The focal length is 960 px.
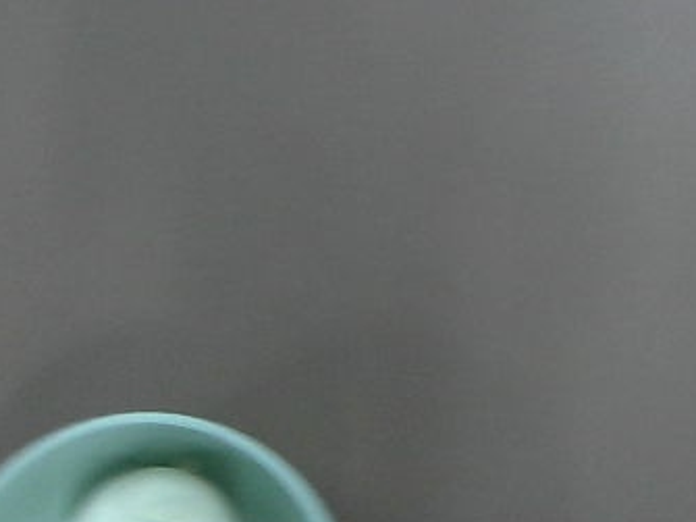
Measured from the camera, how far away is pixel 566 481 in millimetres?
339

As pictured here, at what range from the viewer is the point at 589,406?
34.0cm

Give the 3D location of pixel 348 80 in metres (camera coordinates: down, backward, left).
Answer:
(-0.069, -0.365, 0.000)

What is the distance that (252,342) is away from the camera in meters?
0.362

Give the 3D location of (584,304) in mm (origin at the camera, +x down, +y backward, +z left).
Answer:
(16, -343, -85)

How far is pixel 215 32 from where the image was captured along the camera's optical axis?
37.5 centimetres

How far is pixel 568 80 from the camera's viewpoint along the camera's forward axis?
0.351 m

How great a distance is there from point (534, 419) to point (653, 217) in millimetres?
84

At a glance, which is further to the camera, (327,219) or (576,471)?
(327,219)

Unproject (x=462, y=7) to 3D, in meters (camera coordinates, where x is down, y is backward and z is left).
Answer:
(-0.097, -0.360, -0.044)

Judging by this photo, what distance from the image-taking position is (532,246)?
34.8cm

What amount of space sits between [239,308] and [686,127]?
178 mm

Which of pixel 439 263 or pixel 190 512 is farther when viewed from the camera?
pixel 439 263

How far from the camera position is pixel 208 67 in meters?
0.375

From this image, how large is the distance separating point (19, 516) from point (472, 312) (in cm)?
16.5

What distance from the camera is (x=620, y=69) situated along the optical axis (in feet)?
1.143

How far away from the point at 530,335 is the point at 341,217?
8.2 cm

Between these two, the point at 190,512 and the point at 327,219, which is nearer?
the point at 190,512

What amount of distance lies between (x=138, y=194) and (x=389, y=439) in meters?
0.133

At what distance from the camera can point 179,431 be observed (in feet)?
1.031

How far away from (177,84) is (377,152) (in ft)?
0.274
